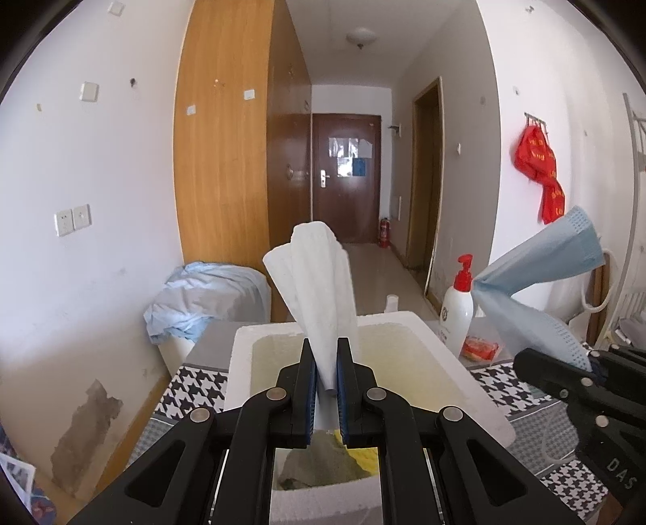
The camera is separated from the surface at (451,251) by 1710 mm.
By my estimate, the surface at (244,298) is 1156 mm from the camera.
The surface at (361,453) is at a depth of 164 mm.
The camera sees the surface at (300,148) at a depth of 2317 mm.
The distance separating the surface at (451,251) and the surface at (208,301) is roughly 1667 mm.
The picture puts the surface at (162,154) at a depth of 1025 mm.
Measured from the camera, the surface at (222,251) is 1368 mm away.
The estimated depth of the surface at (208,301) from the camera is 1066 mm.
